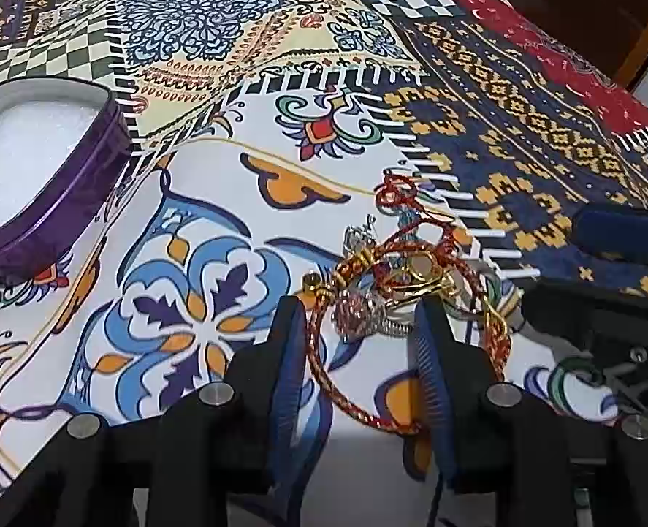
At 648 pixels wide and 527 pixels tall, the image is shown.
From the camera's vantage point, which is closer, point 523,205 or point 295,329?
point 295,329

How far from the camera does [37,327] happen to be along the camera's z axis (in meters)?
0.147

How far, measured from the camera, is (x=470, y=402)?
0.265 ft

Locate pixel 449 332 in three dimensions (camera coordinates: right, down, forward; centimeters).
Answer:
(3.0, 1.7, 10.4)

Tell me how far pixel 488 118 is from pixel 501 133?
1.5cm

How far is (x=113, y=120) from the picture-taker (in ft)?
0.578

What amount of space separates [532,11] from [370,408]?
2.019 m

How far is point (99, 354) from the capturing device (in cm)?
12.3

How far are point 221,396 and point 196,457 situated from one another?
16 mm

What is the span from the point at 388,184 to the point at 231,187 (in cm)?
5.8

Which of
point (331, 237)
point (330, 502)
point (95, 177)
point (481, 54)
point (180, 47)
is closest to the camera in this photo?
point (330, 502)

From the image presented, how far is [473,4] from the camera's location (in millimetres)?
306

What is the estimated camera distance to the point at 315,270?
0.144 m

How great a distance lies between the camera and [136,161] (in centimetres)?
19.5

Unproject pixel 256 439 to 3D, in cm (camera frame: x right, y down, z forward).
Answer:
(-1.3, 3.2, 7.7)

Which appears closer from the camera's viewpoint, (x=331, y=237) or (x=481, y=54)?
(x=331, y=237)

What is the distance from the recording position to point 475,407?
80 millimetres
